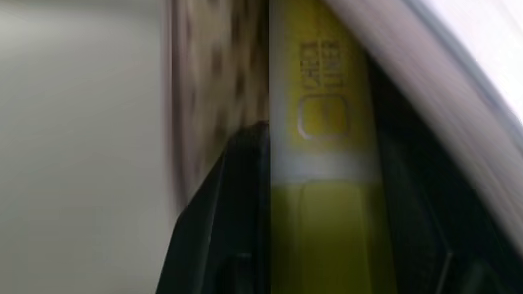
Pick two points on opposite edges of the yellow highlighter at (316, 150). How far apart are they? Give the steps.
True size ≈ 2.3 cm
Edge pixels: (271, 151), (378, 150)
Size in pixels = √((378 − 271)² + (151 − 150)²) = 107 px
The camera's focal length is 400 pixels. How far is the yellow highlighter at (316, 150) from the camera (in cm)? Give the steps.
Distance from the camera = focal length × true size / size in pixels = 400 × 2.3 / 107 = 8.6 cm
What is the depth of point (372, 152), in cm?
8.4
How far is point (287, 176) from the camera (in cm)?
8.5
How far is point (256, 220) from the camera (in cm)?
6.6
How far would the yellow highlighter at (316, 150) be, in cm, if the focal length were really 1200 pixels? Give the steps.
Distance from the camera = focal length × true size / size in pixels = 1200 × 2.3 / 107 = 25.8 cm
